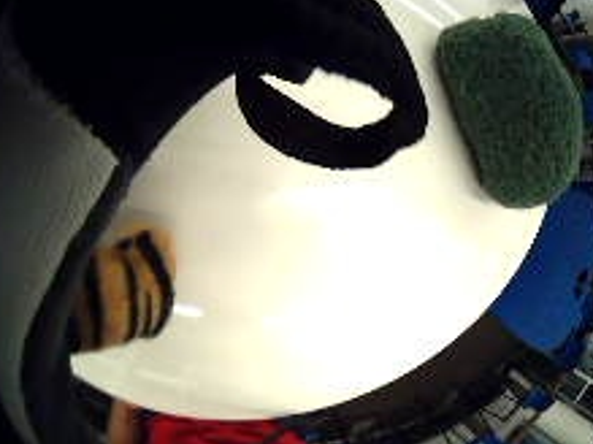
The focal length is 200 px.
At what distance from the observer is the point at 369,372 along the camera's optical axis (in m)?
0.130

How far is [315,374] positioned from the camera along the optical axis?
0.393 feet

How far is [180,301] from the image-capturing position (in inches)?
3.80

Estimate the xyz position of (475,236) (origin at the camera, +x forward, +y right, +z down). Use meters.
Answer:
(0.133, 0.149, 0.010)

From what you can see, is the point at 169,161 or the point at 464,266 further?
the point at 464,266

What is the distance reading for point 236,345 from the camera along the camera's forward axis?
10.6 cm

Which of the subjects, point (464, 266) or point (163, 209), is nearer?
point (163, 209)

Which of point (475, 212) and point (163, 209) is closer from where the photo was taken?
point (163, 209)

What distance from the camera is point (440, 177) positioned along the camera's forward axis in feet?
0.389

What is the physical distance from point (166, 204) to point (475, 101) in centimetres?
19.6

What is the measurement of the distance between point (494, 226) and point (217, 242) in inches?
8.85

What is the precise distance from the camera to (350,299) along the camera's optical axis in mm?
116

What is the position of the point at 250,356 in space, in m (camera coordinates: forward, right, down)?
(0.109, -0.030, 0.082)

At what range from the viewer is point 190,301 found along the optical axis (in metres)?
0.098

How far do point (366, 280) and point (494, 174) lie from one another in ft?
0.420

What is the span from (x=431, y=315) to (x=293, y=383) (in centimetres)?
11.9

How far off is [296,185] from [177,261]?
0.071 metres

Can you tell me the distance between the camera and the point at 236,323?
0.104 metres

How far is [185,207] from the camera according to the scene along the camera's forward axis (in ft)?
0.303

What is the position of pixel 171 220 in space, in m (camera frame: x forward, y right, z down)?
(0.091, -0.061, -0.002)

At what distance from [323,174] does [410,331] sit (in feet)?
0.442
